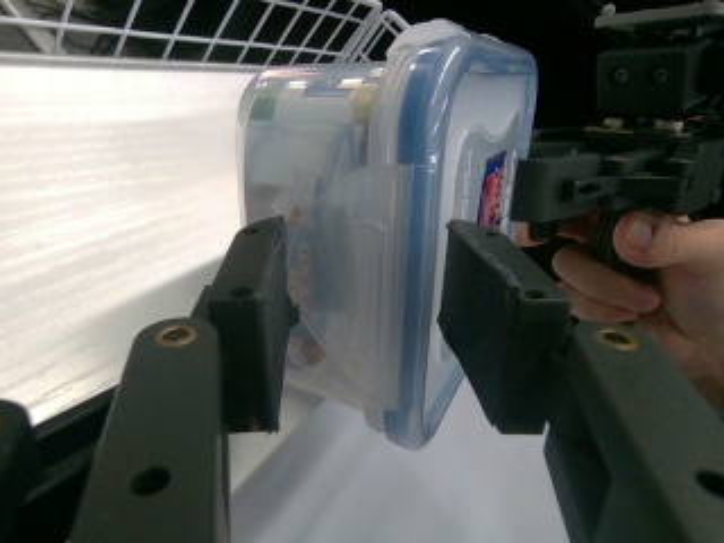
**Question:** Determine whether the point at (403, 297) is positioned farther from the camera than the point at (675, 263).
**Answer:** Nope.

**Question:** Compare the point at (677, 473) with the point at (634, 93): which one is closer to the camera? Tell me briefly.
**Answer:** It's the point at (677, 473).

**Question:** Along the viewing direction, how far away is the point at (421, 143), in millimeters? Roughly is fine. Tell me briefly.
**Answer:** Estimated at 100 millimeters.

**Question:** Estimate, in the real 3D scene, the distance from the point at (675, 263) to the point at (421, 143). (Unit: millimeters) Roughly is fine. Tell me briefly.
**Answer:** About 188 millimeters.

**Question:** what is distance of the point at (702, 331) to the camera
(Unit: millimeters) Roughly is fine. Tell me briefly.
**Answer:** 256 millimeters from the camera.

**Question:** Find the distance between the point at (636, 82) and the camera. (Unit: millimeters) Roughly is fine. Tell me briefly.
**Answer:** 244 millimeters.

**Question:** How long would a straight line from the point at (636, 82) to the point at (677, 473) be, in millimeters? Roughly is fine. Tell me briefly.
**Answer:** About 247 millimeters apart.

